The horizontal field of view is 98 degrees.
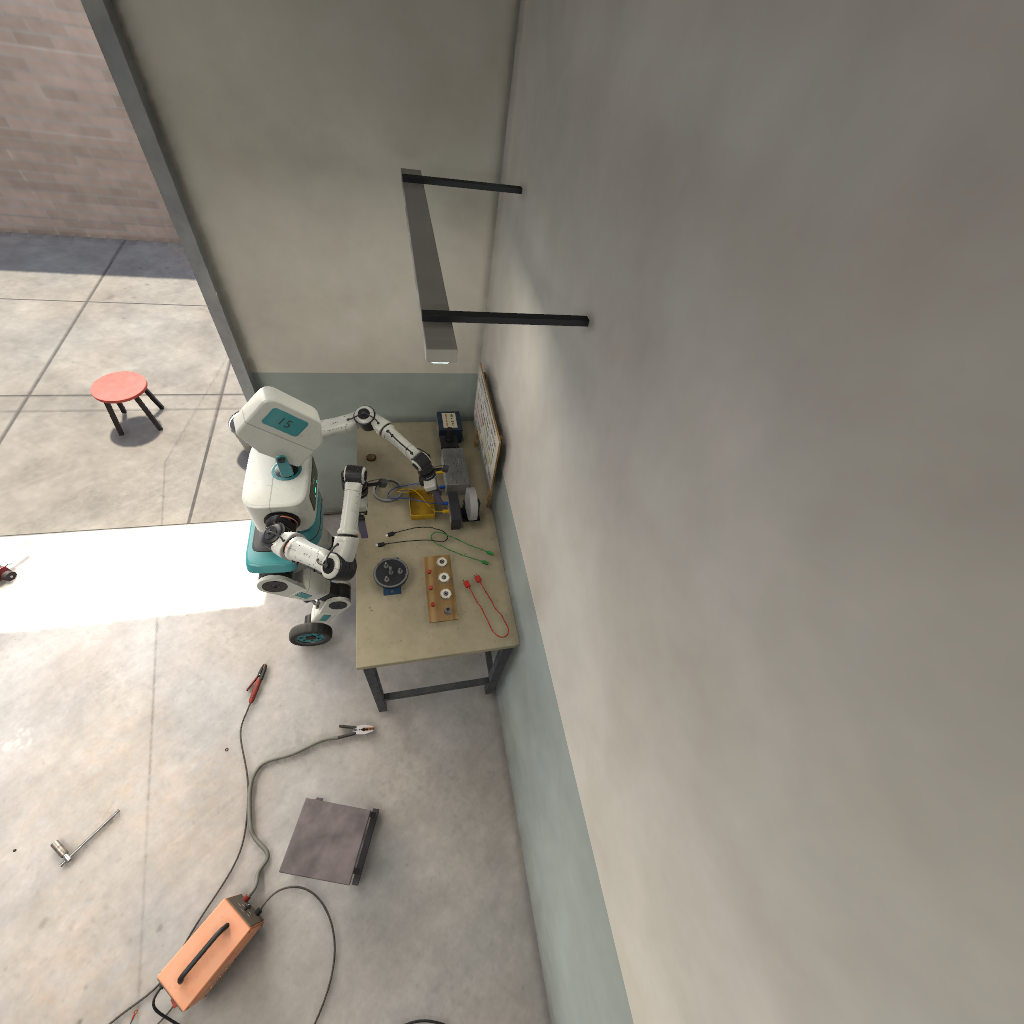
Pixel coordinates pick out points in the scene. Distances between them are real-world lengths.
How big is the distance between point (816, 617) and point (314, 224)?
1.898 metres

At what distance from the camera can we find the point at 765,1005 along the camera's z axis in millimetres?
584

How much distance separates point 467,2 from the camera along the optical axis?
123.1 cm

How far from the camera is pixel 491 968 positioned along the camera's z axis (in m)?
1.787

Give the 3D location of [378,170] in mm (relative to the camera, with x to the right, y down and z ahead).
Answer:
(-450, -1150, 1497)

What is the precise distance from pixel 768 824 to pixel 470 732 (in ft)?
6.392

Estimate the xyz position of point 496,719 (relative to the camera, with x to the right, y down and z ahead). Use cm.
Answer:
(-8.1, 108.9, 233.4)

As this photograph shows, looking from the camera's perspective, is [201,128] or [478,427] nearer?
[201,128]

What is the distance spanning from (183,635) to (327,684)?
0.811 meters

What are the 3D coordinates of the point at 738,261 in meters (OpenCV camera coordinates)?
(0.276, -0.305, 0.541)

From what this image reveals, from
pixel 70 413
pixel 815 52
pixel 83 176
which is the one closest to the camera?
pixel 815 52

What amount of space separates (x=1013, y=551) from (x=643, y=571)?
516 millimetres

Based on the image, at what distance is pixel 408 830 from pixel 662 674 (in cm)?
184.0

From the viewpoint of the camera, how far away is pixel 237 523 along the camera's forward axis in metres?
2.770

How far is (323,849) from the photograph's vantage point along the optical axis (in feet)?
5.673

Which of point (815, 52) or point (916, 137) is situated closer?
point (916, 137)

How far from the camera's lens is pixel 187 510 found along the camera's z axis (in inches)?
109.05

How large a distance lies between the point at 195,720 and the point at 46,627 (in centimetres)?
96.0

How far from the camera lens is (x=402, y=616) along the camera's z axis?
5.771 ft

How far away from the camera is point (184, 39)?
1188 mm

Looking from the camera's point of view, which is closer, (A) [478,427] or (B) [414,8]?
(B) [414,8]

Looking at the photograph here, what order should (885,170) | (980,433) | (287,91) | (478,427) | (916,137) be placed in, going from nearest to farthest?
(980,433) → (916,137) → (885,170) → (287,91) → (478,427)

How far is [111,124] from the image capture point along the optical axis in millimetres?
3730
